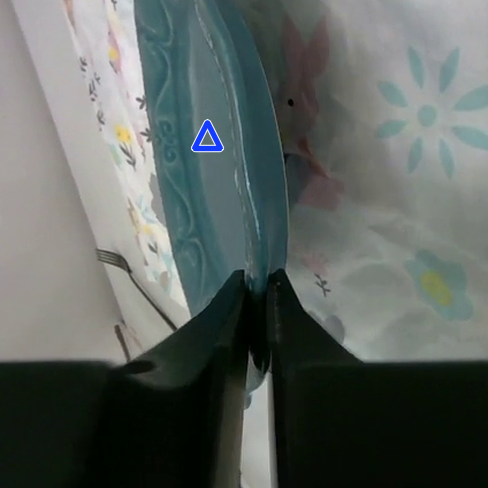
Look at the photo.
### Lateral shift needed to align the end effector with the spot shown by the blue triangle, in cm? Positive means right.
-3.0

